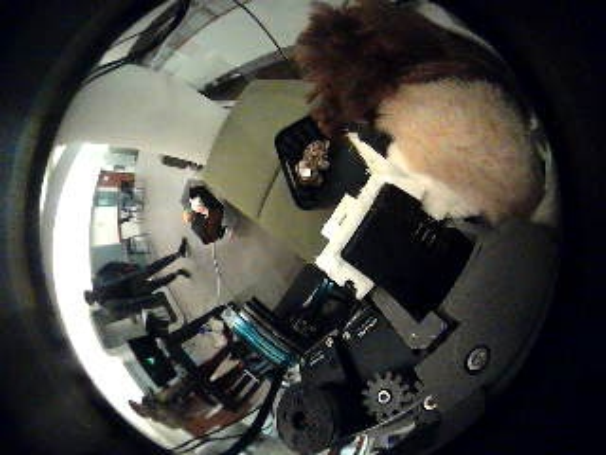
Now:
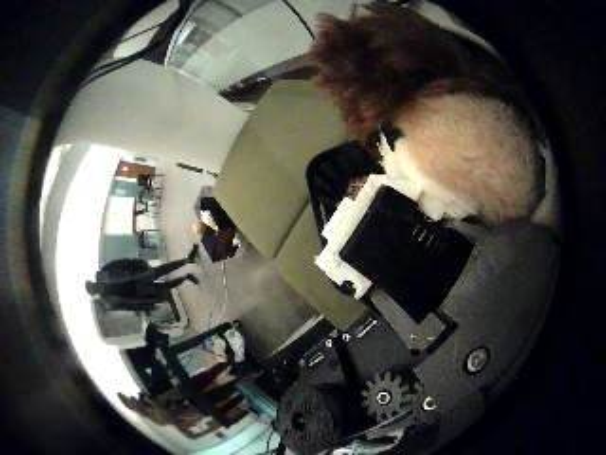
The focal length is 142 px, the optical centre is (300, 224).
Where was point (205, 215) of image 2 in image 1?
[194, 202]
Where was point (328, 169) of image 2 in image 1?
[289, 140]
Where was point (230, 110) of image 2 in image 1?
[211, 107]
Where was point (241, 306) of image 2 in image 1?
[234, 286]
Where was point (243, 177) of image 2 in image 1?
[228, 159]
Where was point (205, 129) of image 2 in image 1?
[191, 125]
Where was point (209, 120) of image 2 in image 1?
[194, 117]
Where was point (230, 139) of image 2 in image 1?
[212, 132]
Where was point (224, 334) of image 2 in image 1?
[221, 315]
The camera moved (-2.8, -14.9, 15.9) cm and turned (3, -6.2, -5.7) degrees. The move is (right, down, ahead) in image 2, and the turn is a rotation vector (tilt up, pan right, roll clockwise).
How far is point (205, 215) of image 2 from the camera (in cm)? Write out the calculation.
Same point in image 1: (194, 202)
Lens distortion: too large to triangulate
Depth ≈ 103.9 cm
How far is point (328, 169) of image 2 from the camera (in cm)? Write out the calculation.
Same point in image 1: (289, 140)
Lens distortion: too large to triangulate
Depth ≈ 34.5 cm
